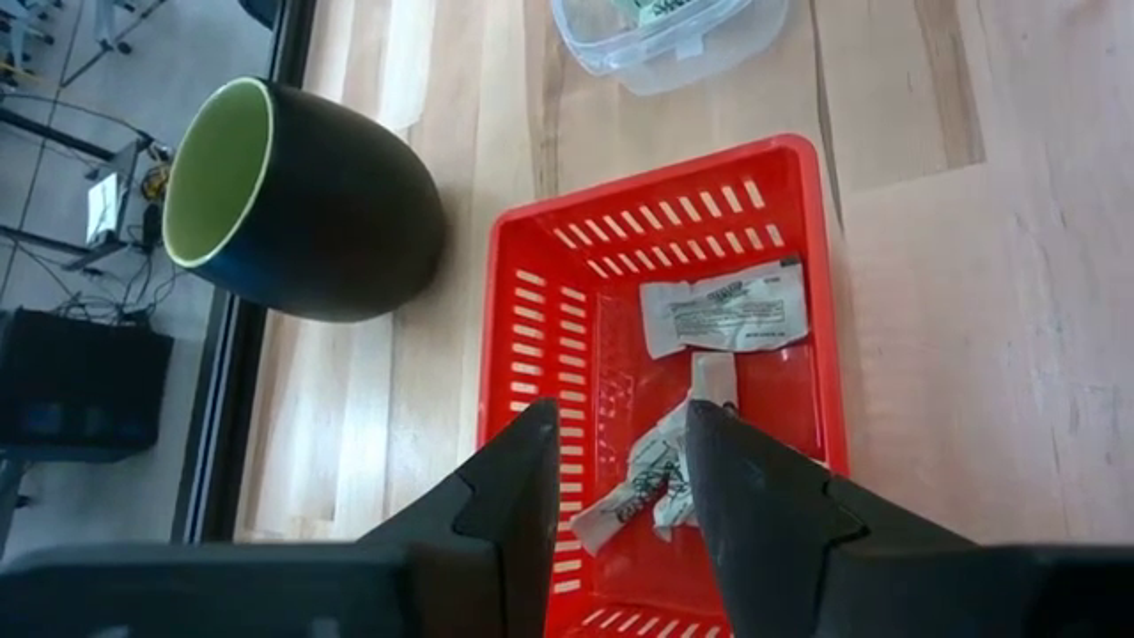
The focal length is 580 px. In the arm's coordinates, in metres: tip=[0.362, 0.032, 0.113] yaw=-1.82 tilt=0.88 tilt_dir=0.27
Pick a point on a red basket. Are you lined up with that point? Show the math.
Red basket: at (702, 218)
Where the gripper would land if lowered straight down: (766, 480)
Gap right in the picture ≈ 0.000 m
Gap up in the picture ≈ 0.081 m
Picture right, in the arm's axes = (cos(yaw), sin(yaw)) = (cos(-1.82), sin(-1.82)) = (-0.247, -0.969)
Picture up, in the arm's axes = (-sin(yaw), cos(yaw)) = (0.969, -0.247)
Move = gap right × picture right + gap up × picture up = 0.000 × (-0.247, -0.969) + 0.081 × (0.969, -0.247) = (0.078, -0.020) m
New position = tip + move = (0.362, 0.032) + (0.078, -0.020) = (0.440, 0.012) m
Length of the move = √(0.078² + (-0.020)²) = 0.081 m
Lined up (within 0.02 m)? 0.081 ≥ 0.02, so no
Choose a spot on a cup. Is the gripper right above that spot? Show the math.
Cup: at (305, 218)
Where the gripper would land if lowered straight down: (766, 480)
Gap right in the picture ≈ -0.146 m
Gap up in the picture ≈ 0.102 m
Picture right, in the arm's axes = (cos(yaw), sin(yaw)) = (cos(-1.82), sin(-1.82)) = (-0.247, -0.969)
Picture up, in the arm's axes = (-sin(yaw), cos(yaw)) = (0.969, -0.247)
Move = gap right × picture right + gap up × picture up = -0.146 × (-0.247, -0.969) + 0.102 × (0.969, -0.247) = (0.135, 0.116) m
New position = tip + move = (0.362, 0.032) + (0.135, 0.116) = (0.497, 0.148) m
Length of the move = √(0.135² + 0.116²) = 0.178 m
Lined up (within 0.02 m)? 0.178 ≥ 0.02, so no
